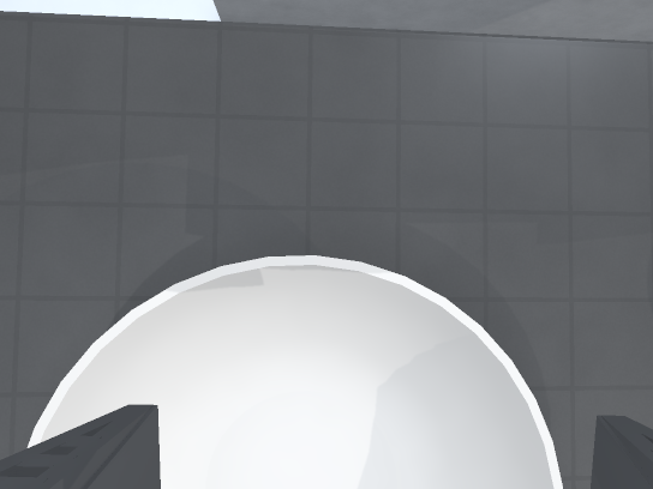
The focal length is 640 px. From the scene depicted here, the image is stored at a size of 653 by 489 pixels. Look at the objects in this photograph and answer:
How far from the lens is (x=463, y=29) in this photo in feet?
3.517

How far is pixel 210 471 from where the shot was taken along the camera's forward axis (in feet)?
0.780

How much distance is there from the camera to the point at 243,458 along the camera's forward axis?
0.238m

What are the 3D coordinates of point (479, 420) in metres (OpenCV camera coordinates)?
(0.054, 0.062, 0.220)

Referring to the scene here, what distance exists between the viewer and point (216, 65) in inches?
9.87

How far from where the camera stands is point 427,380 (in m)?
0.229

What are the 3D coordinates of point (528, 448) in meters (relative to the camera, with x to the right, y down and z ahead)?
(0.067, 0.068, 0.205)

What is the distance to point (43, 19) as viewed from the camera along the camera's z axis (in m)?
0.251

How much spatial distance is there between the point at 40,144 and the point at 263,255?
9.2 centimetres

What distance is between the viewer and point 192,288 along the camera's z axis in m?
0.200

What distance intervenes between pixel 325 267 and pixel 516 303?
89mm

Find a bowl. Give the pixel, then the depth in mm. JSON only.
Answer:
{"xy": [321, 404], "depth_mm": 239}

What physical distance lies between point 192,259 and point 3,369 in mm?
78

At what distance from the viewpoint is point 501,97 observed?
251 mm
